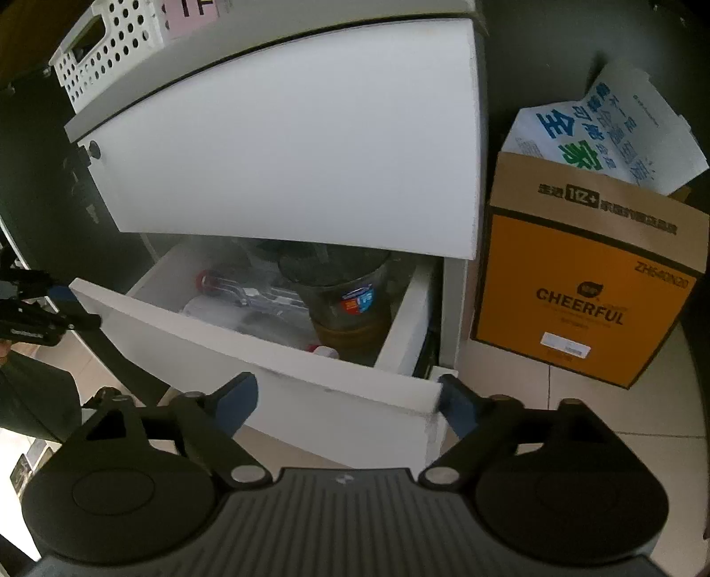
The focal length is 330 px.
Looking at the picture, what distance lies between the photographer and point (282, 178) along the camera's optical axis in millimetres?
193

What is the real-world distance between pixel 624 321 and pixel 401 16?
53.7 centimetres

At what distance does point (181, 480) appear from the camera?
5.0 centimetres

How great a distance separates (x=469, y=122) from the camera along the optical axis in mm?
127

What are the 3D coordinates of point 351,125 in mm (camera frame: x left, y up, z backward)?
(-2, 85, -151)

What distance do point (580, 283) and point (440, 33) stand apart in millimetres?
456

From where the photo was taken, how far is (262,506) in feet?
0.16

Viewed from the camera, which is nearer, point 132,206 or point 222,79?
point 222,79

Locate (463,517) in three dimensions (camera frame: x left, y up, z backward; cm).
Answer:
(-2.0, -3.7, -4.5)

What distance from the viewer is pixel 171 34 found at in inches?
6.18

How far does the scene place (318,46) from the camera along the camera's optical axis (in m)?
0.12

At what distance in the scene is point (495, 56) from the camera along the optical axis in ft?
1.39

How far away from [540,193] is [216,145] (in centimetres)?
41.6

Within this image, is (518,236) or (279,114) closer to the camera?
(279,114)

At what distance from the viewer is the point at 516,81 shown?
0.44 metres

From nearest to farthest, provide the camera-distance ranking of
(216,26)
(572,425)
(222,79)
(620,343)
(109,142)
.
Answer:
(572,425) < (216,26) < (222,79) < (109,142) < (620,343)

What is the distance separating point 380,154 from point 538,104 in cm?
51.6

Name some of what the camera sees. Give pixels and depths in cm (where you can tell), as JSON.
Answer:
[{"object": "blue-red label", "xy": [359, 300]}, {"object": "white perforated basket", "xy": [111, 49]}, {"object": "orange CHEERFUL cardboard box", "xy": [586, 289], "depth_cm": 41.8}]
